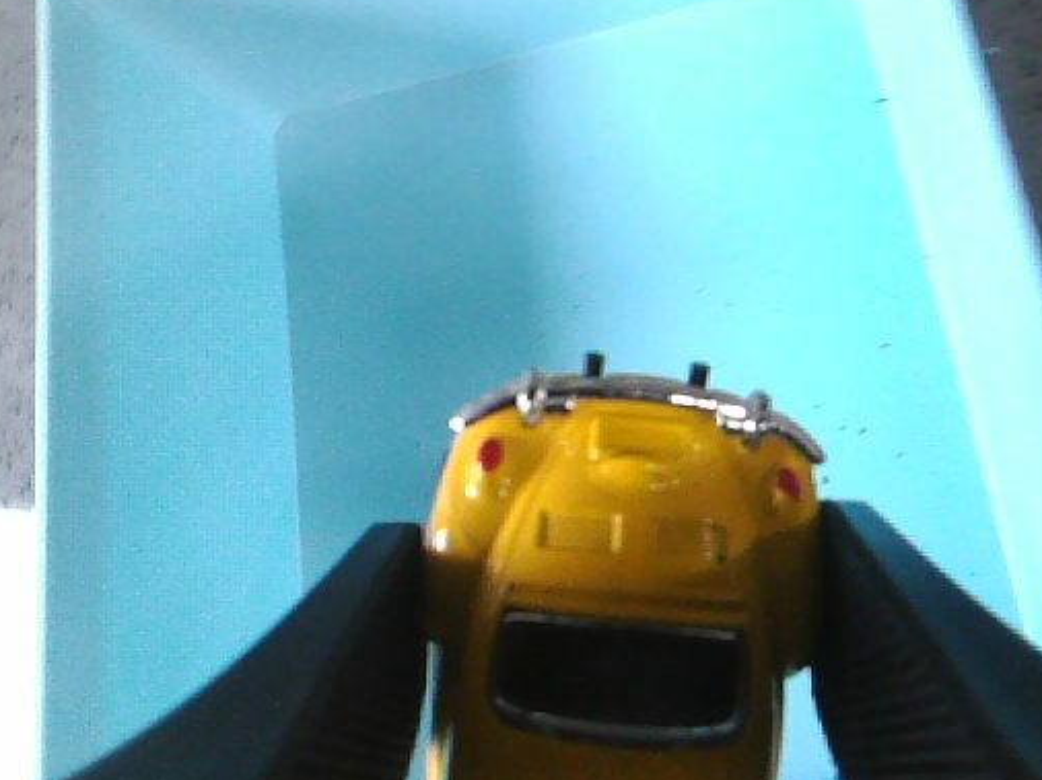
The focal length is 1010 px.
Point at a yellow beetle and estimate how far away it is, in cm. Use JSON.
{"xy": [624, 529], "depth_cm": 9.5}
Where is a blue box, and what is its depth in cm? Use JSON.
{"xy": [400, 138], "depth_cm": 37.3}
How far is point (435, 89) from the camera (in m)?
0.374
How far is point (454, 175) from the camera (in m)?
0.365
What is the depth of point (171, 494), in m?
0.290
